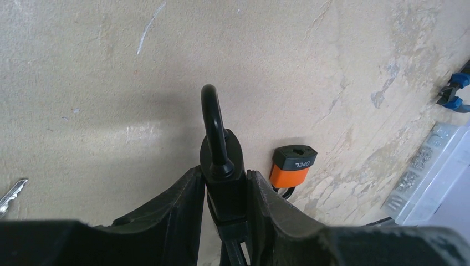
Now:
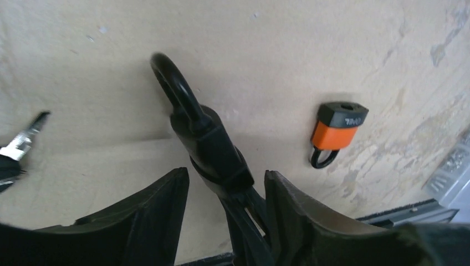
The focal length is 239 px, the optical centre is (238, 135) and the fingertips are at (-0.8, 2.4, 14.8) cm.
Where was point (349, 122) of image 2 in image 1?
[299, 165]
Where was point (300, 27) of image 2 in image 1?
[250, 91]
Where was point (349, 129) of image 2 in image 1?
[301, 170]
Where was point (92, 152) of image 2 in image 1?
[66, 208]
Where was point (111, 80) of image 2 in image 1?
[83, 148]
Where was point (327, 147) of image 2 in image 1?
[283, 186]
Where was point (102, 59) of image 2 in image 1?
[75, 133]
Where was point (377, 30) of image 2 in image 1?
[320, 86]
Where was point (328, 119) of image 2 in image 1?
[281, 164]
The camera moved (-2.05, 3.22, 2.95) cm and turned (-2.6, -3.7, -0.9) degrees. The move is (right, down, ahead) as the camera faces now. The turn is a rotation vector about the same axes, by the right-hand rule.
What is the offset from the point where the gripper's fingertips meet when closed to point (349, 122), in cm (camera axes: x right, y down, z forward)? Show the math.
Same point in image 1: (299, 165)
Lens distortion: small
Corrected for the turn = (299, 165) rotated by (2.6, 3.7, 0.9) degrees = (315, 156)
Parallax in x = 315 - 349 = -34 px
Pixels from centre = 315 - 238 = 77 px
Depth = (focal length · move right - pixels from centre · move ahead) / parallax = (239 · (-2.05) - 77 · 2.95) / (-34) = (-489.95 - 227.15) / (-34) = -717.1 / (-34) = 21.1 cm
Right of the camera = (x - centre x) · depth / focal length = (349 - 238) · 21.1 / 239 = 9.8 cm
Down from the camera = (y - centre y) · depth / focal length = (122 - 135) · 21.1 / 239 = -1.1 cm
Offset = (right, down, depth) - fingertips = (9.8, -1.1, 21.1) - (-0.8, 2.4, 14.8) = (10.6, -3.5, 6.3) cm
Would closing now pinch that exact spot? no
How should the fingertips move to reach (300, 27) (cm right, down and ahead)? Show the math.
Same point in image 1: (250, 91)
Lens distortion: small
Corrected for the turn = (250, 91) rotated by (2.6, 3.7, 0.9) degrees = (267, 80)
Parallax in y = 80 - 27 = 53 px
Pixels from centre = 80 - 135 = -55 px
Depth = (focal length · move down - pixels from centre · move ahead) / parallax = (239 · 3.22 - (-55) · 2.95) / 53 = (769.58 - (-162.25)) / 53 = 931.83 / 53 = 17.6 cm
Right of the camera = (x - centre x) · depth / focal length = (300 - 238) · 17.6 / 239 = 4.6 cm
Down from the camera = (y - centre y) · depth / focal length = (27 - 135) · 17.6 / 239 = -8.0 cm
Offset = (right, down, depth) - fingertips = (4.6, -8.0, 17.6) - (-0.8, 2.4, 14.8) = (5.4, -10.4, 2.8) cm
Would closing now pinch that exact spot? no
